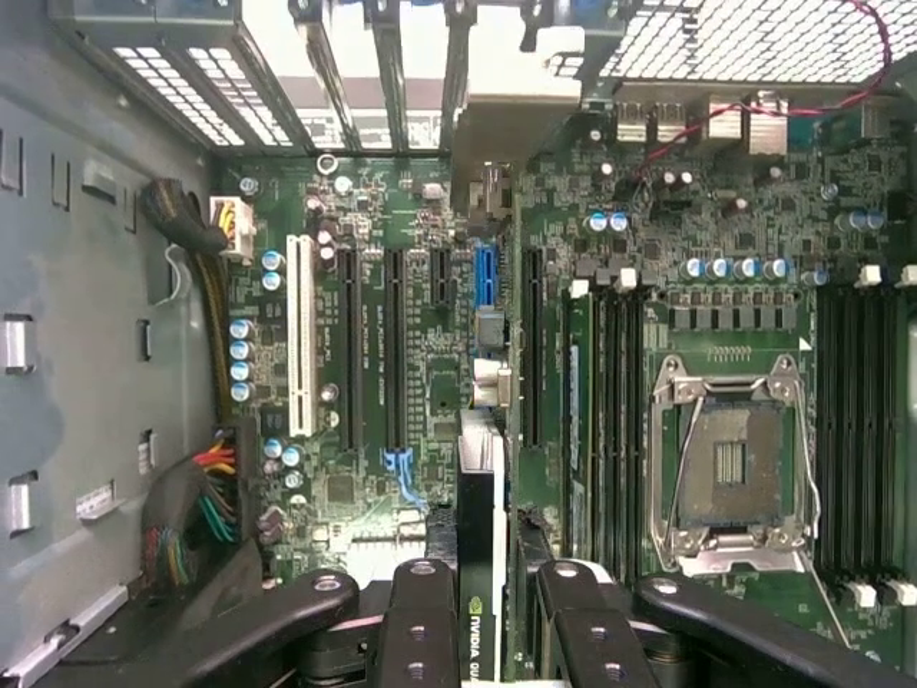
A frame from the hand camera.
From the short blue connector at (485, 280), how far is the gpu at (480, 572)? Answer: about 146mm
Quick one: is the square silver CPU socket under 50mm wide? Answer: no
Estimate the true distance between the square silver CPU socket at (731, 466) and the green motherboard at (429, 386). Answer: about 148mm
